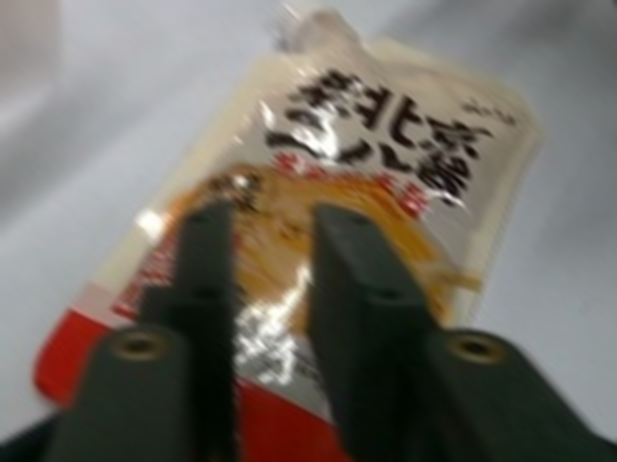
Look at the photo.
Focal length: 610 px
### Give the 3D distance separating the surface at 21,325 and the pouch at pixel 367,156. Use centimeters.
10.5

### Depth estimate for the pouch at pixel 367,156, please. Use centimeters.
17.9

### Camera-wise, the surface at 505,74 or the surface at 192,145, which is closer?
surface at 192,145

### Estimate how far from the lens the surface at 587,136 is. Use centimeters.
22.2

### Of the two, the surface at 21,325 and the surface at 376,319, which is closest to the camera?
surface at 376,319

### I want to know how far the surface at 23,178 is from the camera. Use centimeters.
17.6

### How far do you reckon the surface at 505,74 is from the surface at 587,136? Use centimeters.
3.7

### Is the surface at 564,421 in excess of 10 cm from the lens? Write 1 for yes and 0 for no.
0

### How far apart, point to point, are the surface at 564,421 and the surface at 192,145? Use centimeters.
14.5

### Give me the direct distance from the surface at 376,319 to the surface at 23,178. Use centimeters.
13.5

